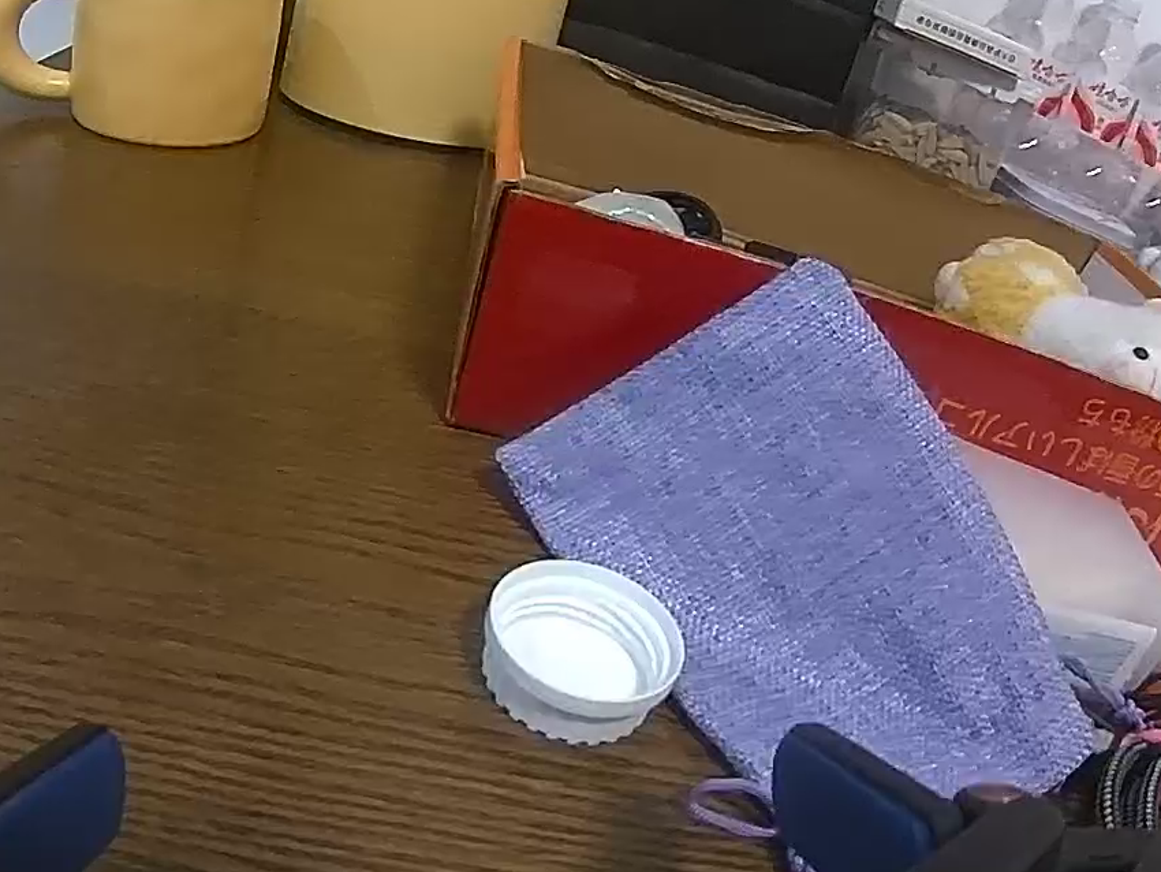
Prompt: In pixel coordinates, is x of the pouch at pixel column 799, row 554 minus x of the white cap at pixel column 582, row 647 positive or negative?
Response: Positive.

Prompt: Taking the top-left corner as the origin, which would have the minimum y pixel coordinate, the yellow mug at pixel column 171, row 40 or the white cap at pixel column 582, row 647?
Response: The yellow mug.

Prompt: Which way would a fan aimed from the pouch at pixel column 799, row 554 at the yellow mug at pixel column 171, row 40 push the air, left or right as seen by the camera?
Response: Left.

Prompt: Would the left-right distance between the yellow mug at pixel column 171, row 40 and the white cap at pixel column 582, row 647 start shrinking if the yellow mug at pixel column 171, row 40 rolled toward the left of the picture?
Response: No.

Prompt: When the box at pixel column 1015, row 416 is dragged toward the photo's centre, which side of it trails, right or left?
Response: Right.

